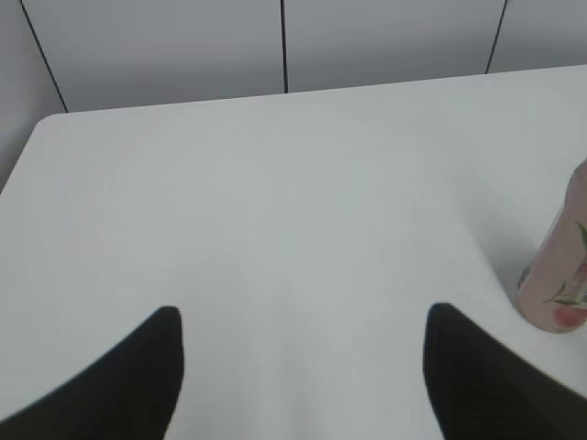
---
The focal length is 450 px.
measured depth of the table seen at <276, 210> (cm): 53.3
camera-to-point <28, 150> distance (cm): 64.0
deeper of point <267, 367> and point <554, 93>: point <554, 93>
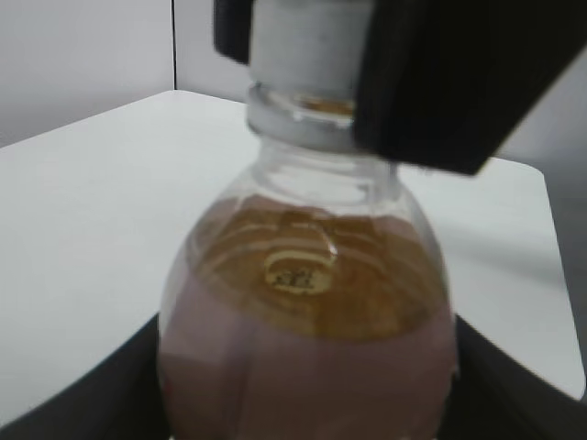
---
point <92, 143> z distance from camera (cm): 50.4
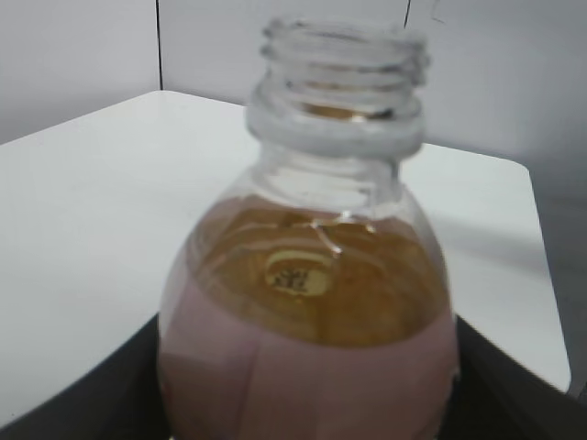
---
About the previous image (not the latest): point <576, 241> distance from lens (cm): 57.2
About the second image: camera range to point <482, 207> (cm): 45.4
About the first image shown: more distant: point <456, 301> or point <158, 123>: point <158, 123>
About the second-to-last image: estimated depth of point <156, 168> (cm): 46.5
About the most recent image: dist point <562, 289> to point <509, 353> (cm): 38.3
